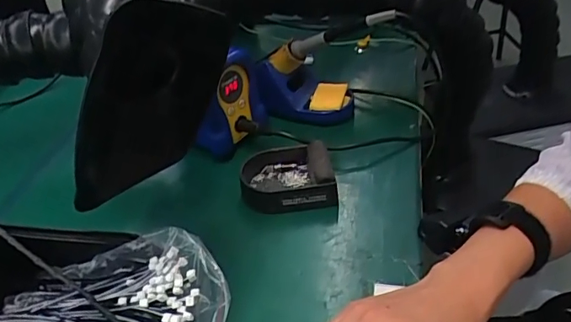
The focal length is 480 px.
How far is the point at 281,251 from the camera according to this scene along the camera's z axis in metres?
0.476

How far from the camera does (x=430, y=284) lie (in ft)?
1.239

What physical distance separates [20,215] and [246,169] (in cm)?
36.0

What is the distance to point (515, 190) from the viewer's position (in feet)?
1.471

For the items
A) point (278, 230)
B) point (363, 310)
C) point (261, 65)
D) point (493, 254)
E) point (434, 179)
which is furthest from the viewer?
point (434, 179)

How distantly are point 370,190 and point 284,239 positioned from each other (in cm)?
11.6

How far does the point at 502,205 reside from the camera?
42.6 centimetres

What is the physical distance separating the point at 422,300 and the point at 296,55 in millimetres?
373

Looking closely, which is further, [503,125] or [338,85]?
[503,125]

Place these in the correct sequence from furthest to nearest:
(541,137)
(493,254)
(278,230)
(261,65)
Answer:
1. (541,137)
2. (261,65)
3. (278,230)
4. (493,254)

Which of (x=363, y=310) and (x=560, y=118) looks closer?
(x=363, y=310)

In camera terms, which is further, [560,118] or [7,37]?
[560,118]

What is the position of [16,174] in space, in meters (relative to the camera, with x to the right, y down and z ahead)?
(-0.386, 0.020, 0.688)

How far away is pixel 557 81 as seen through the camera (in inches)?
46.31

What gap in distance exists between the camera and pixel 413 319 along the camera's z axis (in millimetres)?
333

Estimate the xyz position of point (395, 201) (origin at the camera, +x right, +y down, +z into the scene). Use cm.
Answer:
(11.8, 4.4, 51.5)

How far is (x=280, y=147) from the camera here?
1.854 feet

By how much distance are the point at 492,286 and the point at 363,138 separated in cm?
39.5

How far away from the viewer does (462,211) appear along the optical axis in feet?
3.069

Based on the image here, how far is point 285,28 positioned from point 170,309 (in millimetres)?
630

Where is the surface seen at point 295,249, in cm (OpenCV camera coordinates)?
(1.0, 8.9, 47.7)

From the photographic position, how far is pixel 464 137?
2.921 feet

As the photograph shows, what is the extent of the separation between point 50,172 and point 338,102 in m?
0.400
